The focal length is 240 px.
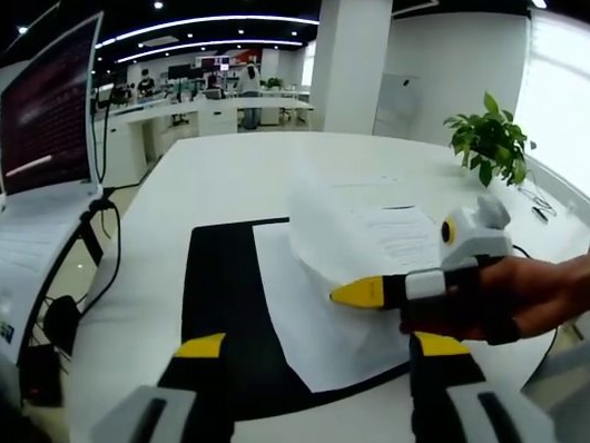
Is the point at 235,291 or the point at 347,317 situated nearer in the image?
the point at 347,317

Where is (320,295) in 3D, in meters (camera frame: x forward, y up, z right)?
(0.279, -0.092, 0.030)

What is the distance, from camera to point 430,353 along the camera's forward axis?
0.07 metres

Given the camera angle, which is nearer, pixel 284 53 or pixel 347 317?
pixel 347 317

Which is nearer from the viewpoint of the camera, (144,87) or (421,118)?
(421,118)

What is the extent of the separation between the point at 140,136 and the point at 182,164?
2243mm

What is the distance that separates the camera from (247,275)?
316mm

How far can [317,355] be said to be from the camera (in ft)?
0.71

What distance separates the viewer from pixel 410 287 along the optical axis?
16.5 cm

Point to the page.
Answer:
(352, 224)

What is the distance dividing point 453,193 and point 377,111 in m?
3.29

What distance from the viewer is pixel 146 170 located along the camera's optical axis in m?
2.48

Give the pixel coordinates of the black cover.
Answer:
[217,287]

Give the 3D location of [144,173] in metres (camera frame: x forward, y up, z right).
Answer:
(2.389, 0.596, -1.849)

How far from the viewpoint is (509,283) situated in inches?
5.16

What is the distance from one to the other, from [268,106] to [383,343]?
2.43m

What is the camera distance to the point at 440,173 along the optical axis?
77.1 cm

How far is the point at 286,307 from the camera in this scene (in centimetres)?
27.2

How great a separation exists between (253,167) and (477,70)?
9.183 ft
